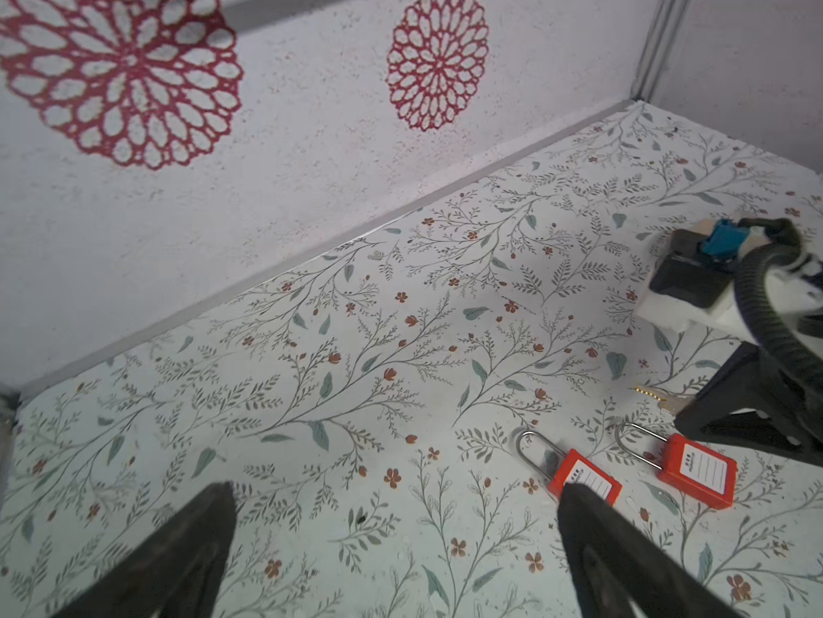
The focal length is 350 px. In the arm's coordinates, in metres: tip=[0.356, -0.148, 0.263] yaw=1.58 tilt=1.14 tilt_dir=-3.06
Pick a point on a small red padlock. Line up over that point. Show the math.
Small red padlock: pixel (701, 471)
Where the gripper would land: (437, 569)
Offset right in the picture ≈ 0.227 m
Offset up in the picture ≈ 0.057 m
Picture right, in the arm's axes = (cos(yaw), sin(yaw)) = (cos(1.58), sin(1.58)) = (-0.009, 1.000)
Picture up, in the arm's axes = (-sin(yaw), cos(yaw)) = (-1.000, -0.009)
Move = offset right · picture right + offset up · picture up = 0.227 · (-0.009, 1.000) + 0.057 · (-1.000, -0.009) = (-0.059, 0.226) m
New position = tip + move = (0.356, -0.148) + (-0.059, 0.226) = (0.297, 0.078) m
Length of the move = √((-0.059)² + 0.226²) = 0.234 m
Already lined up (within 0.02 m)? 0.234 ≥ 0.02, so no
